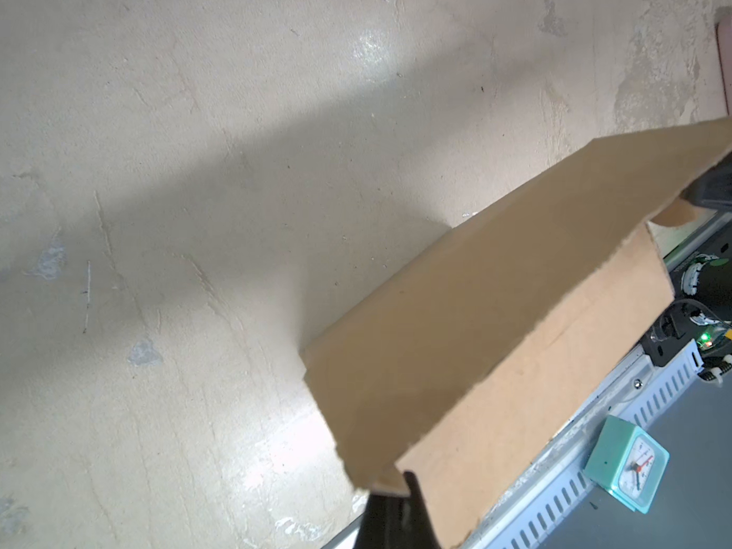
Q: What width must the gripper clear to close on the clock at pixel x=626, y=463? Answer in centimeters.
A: 7.0 cm
